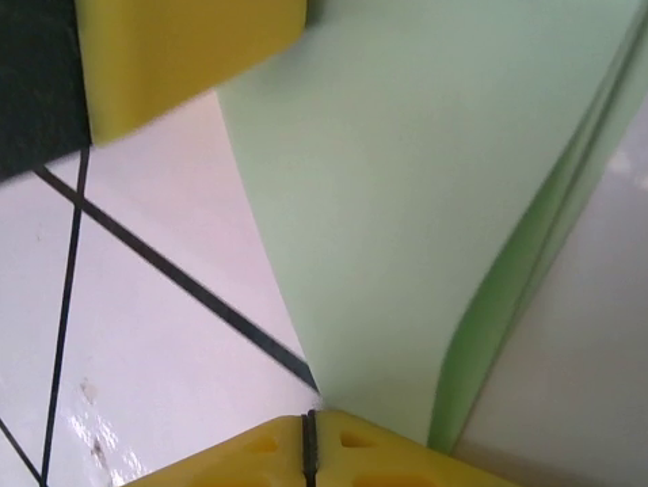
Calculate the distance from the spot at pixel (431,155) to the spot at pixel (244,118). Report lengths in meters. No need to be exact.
0.04
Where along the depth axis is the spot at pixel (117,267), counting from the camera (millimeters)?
129
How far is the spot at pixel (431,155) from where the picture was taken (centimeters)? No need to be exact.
8
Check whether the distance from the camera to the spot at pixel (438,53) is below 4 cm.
no
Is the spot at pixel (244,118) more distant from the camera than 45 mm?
yes
